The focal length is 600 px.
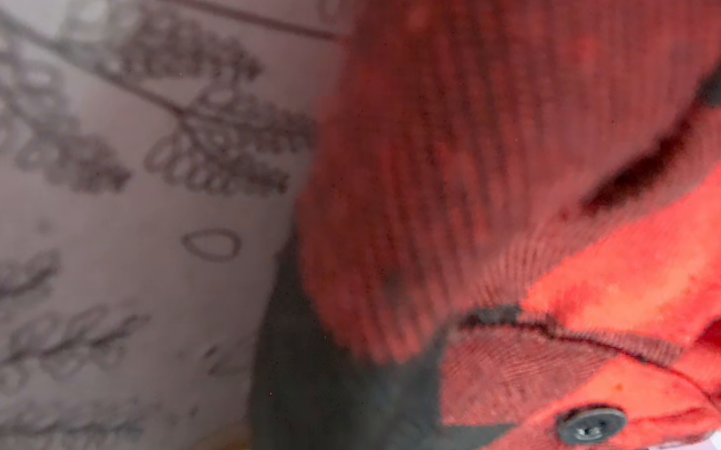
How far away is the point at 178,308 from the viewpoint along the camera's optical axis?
0.200 ft

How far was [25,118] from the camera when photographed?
0.127 feet

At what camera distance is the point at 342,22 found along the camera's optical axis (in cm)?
4.8

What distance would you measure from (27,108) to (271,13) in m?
0.017

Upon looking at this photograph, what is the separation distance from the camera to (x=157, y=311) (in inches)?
2.34

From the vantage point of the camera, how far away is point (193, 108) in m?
0.045

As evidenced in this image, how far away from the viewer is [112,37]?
0.038m

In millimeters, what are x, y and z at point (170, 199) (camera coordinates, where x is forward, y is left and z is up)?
(50, 16, 2)

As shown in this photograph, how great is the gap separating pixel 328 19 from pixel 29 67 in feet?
0.070

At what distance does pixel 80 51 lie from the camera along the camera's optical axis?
38 millimetres

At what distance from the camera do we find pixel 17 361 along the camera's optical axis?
5.3 centimetres

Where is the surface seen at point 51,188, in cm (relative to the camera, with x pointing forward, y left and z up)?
(4.3, 2.2, 0.3)

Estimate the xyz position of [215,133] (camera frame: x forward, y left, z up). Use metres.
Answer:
(0.048, 0.012, 0.007)

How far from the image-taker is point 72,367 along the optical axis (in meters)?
0.058
